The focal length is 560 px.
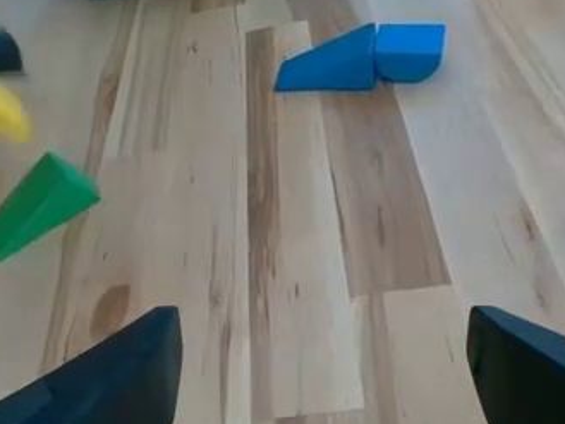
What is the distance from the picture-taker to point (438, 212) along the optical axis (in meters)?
0.26

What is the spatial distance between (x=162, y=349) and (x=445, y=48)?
30.6 centimetres

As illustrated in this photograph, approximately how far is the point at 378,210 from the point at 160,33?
23.7cm

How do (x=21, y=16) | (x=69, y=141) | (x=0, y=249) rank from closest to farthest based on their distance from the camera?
1. (x=0, y=249)
2. (x=69, y=141)
3. (x=21, y=16)

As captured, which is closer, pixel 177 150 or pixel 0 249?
pixel 0 249

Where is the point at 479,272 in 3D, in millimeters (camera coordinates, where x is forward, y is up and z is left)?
(238, -26, -84)

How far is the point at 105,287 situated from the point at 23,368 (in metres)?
0.05

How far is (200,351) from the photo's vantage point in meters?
0.23

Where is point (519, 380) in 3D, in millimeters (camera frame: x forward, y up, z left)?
(86, -26, -37)

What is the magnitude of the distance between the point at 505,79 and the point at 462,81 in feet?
0.08

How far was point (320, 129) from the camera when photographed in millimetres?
314

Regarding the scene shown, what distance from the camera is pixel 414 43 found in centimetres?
31.8

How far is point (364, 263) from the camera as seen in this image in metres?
0.25

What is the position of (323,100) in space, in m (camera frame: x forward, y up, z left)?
(0.331, 0.065, -0.024)

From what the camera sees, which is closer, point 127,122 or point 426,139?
point 426,139

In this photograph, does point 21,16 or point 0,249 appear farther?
point 21,16

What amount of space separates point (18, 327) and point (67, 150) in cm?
12.3

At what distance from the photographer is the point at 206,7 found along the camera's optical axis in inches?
16.82

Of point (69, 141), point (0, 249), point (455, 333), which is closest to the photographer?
point (455, 333)

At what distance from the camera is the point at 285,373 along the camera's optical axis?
0.725ft

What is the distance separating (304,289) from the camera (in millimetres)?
246

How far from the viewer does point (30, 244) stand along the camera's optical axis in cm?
29.2

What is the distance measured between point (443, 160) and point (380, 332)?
10.3 cm
